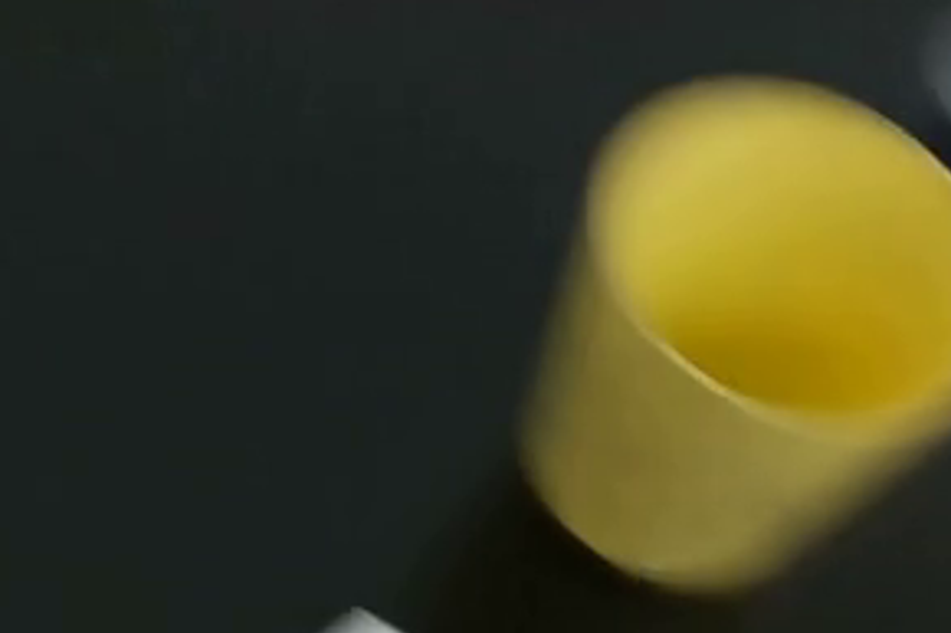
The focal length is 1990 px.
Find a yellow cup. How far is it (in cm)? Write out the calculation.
Pixel: (791, 306)
Edge pixels: (530, 473), (937, 163)
Size in pixels = sqrt((937 - 530)**2 + (473 - 163)**2) = 512 px
Real size ~ 10.8 cm
Depth = focal length * real size / size in pixels = 1990 * 10.8 / 512 = 42.0 cm
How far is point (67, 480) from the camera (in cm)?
42.1
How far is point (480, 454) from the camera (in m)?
0.447
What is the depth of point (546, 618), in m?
0.427
